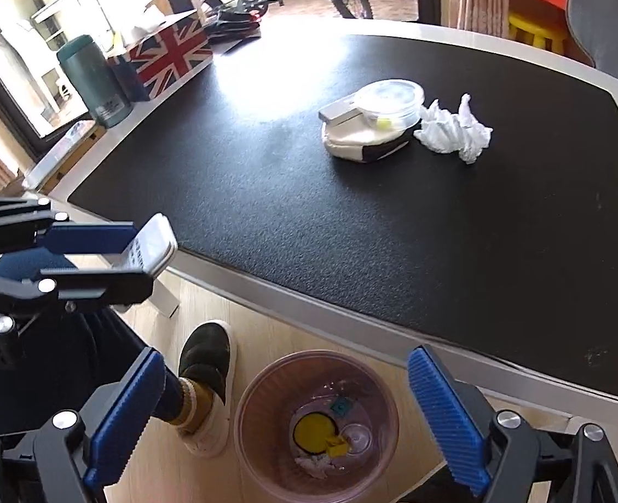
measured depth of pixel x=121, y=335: 13.0 in
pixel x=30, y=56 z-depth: 62.5 in
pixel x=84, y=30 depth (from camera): 79.2 in
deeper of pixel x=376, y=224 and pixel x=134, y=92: pixel x=134, y=92
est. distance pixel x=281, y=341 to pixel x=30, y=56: 111.4 in
